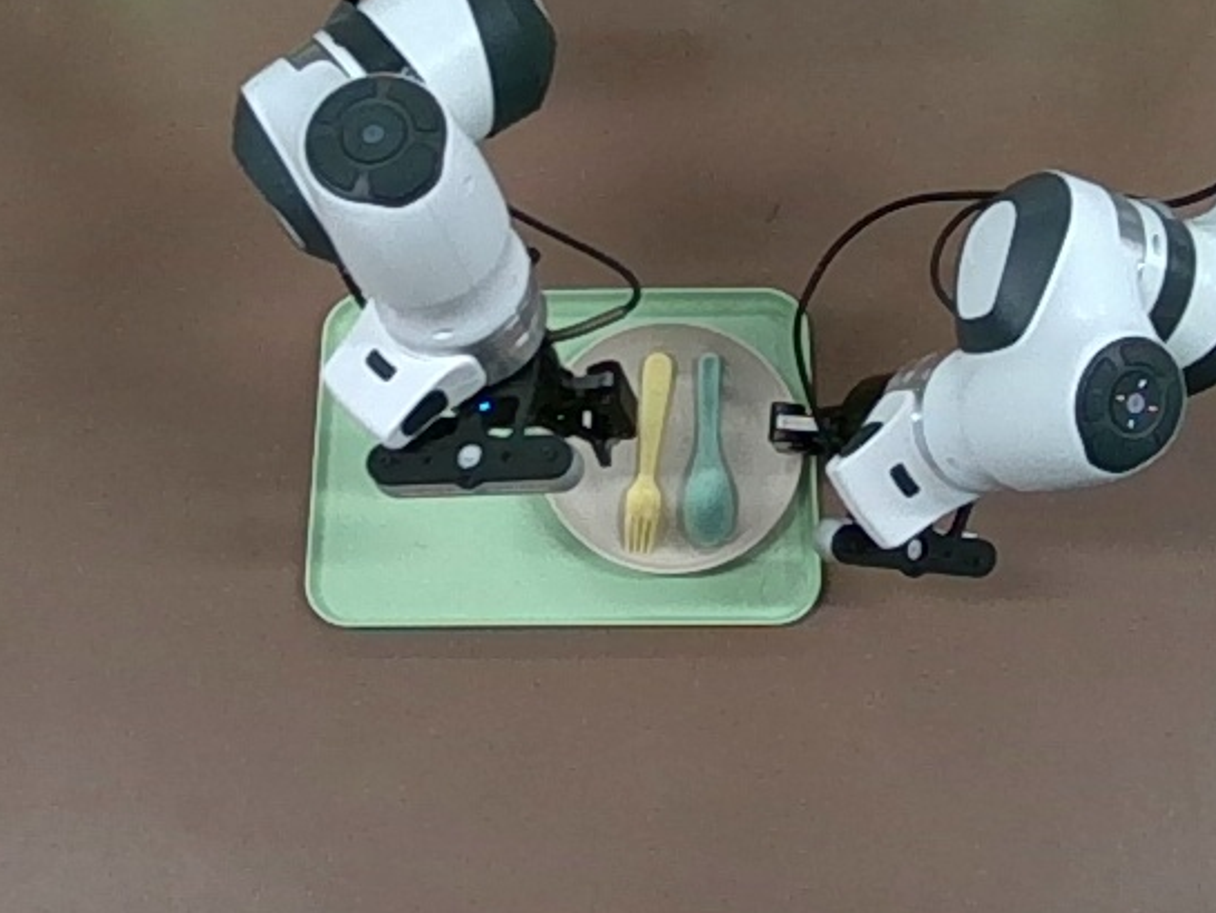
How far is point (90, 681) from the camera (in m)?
1.080
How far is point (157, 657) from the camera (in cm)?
108.3
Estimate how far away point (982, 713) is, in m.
1.059
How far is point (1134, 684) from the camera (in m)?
1.062
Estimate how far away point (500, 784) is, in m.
1.048
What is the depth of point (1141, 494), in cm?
111.5
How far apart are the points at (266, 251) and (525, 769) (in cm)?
46.9
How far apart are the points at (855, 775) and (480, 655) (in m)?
0.283
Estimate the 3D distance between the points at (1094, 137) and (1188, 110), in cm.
8.5
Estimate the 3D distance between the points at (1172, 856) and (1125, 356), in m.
0.451
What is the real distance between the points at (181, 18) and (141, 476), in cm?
42.1
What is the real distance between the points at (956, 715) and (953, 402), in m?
0.318
